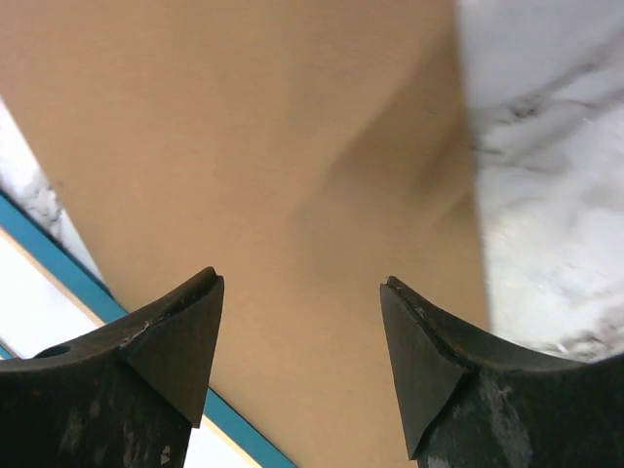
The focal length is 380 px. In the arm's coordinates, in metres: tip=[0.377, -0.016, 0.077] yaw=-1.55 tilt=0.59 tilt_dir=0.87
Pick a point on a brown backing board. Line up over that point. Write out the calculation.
Brown backing board: at (274, 141)
Spot straight below the gripper: (355, 225)
Error right in the picture ≈ -0.044 m
Error up in the picture ≈ 0.040 m
Picture right, in the arm's axes = (cos(yaw), sin(yaw)) = (cos(-1.55), sin(-1.55)) = (0.021, -1.000)
Picture up, in the arm's axes = (-sin(yaw), cos(yaw)) = (1.000, 0.021)
Move = error right · picture right + error up · picture up = -0.044 · (0.021, -1.000) + 0.040 · (1.000, 0.021) = (0.039, 0.045) m
New position = tip + move = (0.377, -0.016) + (0.039, 0.045) = (0.416, 0.029) m
Length of the move = √(0.039² + 0.045²) = 0.060 m
Lined up already (within 0.02 m)? 0.060 ≥ 0.02, so no
